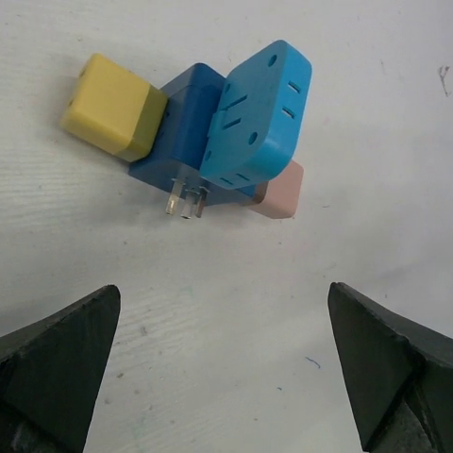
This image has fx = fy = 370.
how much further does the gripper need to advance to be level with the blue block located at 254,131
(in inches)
2 in
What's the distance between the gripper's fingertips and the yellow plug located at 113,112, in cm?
11 cm
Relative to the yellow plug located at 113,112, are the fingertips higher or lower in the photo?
lower
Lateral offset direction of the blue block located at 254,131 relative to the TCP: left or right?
right
